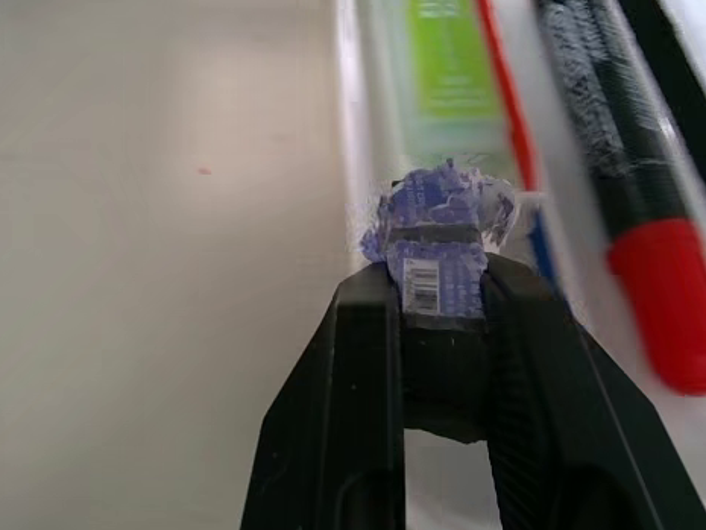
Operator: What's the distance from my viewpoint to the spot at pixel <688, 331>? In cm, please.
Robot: 11.3
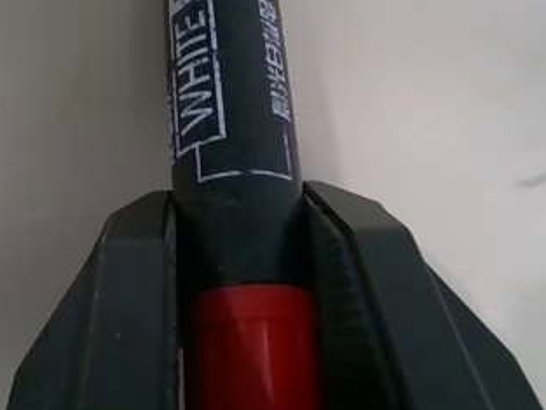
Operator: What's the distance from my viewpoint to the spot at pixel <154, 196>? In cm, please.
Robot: 9.1
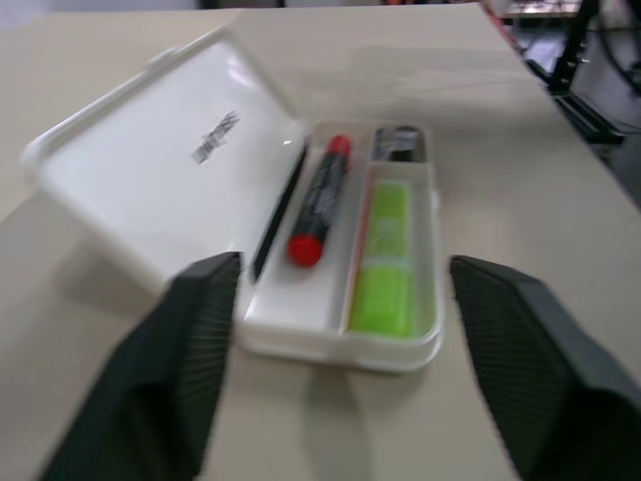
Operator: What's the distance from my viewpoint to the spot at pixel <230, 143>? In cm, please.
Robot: 20.8
